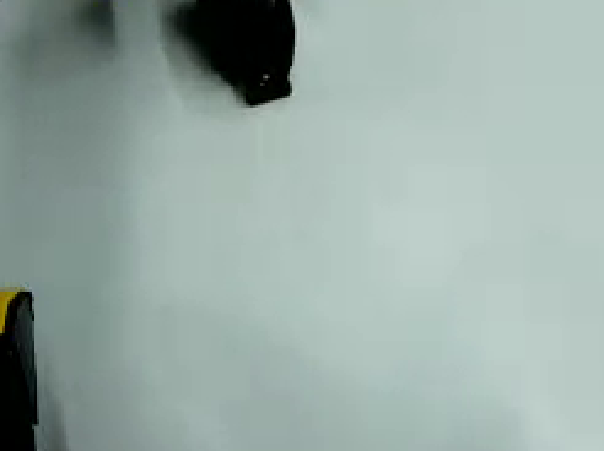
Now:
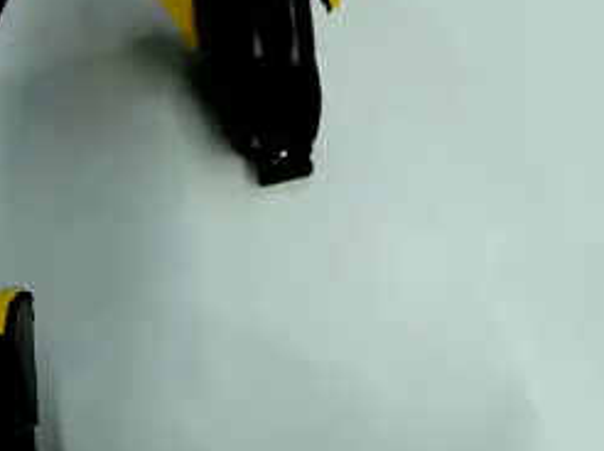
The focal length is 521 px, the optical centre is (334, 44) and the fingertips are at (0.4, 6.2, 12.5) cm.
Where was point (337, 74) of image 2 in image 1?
[310, 25]
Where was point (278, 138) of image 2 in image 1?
[261, 64]
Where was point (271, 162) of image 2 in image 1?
[256, 84]
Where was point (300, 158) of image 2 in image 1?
[281, 79]
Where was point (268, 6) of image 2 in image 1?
out of view
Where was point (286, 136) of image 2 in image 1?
[267, 62]
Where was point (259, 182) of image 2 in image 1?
[245, 104]
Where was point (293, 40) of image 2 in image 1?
out of view
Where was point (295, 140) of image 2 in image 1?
[276, 65]
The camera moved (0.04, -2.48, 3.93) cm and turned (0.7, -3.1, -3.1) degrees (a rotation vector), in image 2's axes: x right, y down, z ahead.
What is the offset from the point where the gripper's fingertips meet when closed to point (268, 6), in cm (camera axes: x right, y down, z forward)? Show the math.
Same point in image 1: out of view, so can't triangulate
Estimated depth ≈ 19.7 cm
Right of the camera = (x - centre x) * depth / focal length = (268 - 334) * 19.7 / 521 = -2.5 cm
Down from the camera = (y - centre y) * depth / focal length = (6 - 44) * 19.7 / 521 = -1.4 cm
Offset = (right, down, depth) - fingertips = (-2.5, -1.4, 19.7) - (0.4, 6.2, 12.5) = (-2.9, -7.6, 7.2) cm
Between the fingers? no
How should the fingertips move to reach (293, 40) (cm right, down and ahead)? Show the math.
Same point in image 1: out of view, so can't triangulate
Estimated depth ≈ 20.1 cm
Right of the camera = (x - centre x) * depth / focal length = (293 - 334) * 20.1 / 521 = -1.6 cm
Down from the camera = (y - centre y) * depth / focal length = (40 - 44) * 20.1 / 521 = -0.2 cm
Offset = (right, down, depth) - fingertips = (-1.6, -0.2, 20.1) - (0.4, 6.2, 12.5) = (-2.0, -6.4, 7.6) cm
Between the fingers? no
